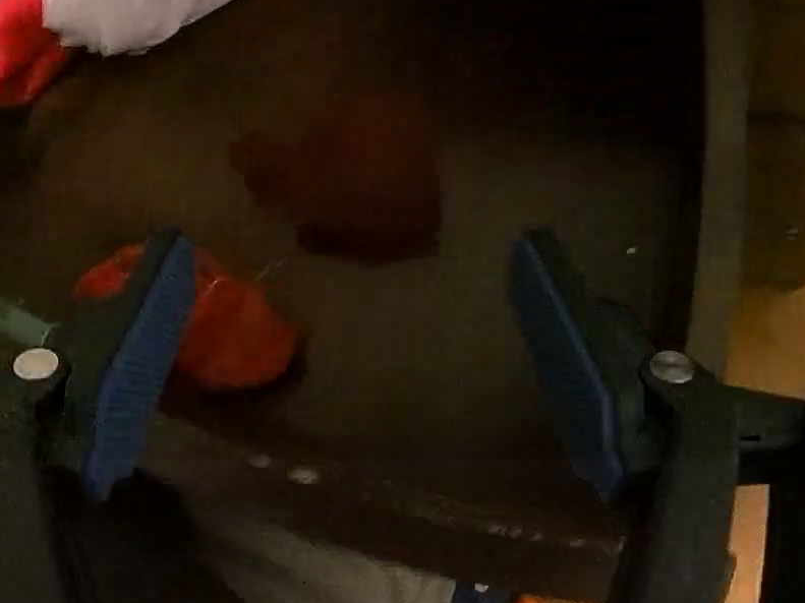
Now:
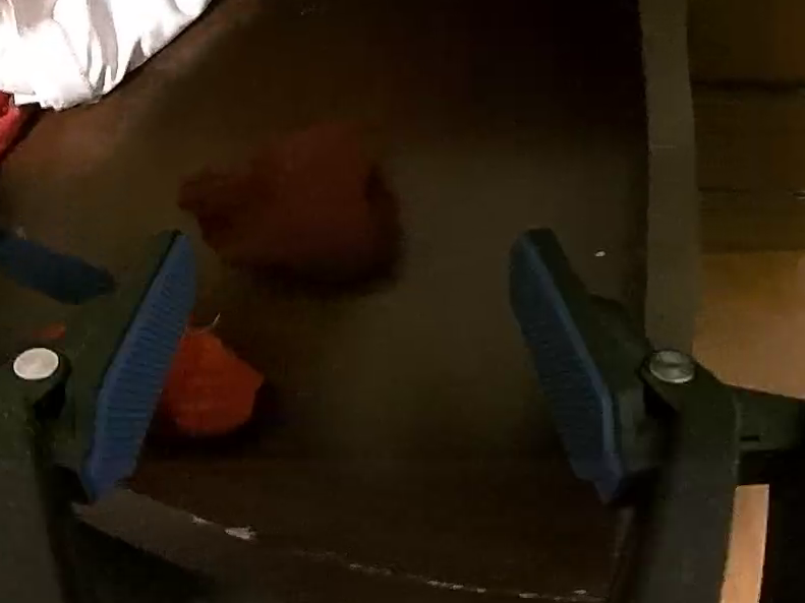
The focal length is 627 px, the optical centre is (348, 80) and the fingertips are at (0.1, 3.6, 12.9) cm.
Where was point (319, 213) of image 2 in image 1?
[366, 186]
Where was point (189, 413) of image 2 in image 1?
[219, 368]
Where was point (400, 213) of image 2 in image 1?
[445, 196]
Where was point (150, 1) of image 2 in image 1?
out of view
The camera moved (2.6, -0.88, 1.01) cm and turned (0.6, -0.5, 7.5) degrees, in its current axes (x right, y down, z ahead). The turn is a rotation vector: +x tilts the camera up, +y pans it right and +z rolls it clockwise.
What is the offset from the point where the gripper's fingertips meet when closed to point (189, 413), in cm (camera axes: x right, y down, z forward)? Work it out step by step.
Match in image 1: (219, 368)
Lens distortion: too large to triangulate
Depth by eye ≈ 18.3 cm
Right of the camera ≈ -5.3 cm
Down from the camera ≈ 11.1 cm
Offset = (right, down, depth) - fingertips = (-5.3, 11.1, 18.3) - (0.1, 3.6, 12.9) = (-5.4, 7.5, 5.4) cm
If I closed now, would that point be between the fingertips? no
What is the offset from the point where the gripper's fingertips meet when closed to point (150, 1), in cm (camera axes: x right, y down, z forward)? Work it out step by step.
Match in image 1: out of view, so can't triangulate
Depth by eye ≈ 30.0 cm
Right of the camera ≈ -9.9 cm
Down from the camera ≈ -3.9 cm
Offset = (right, down, depth) - fingertips = (-9.9, -3.9, 30.0) - (0.1, 3.6, 12.9) = (-10.0, -7.5, 17.1) cm
If I closed now, would that point be between the fingertips? no
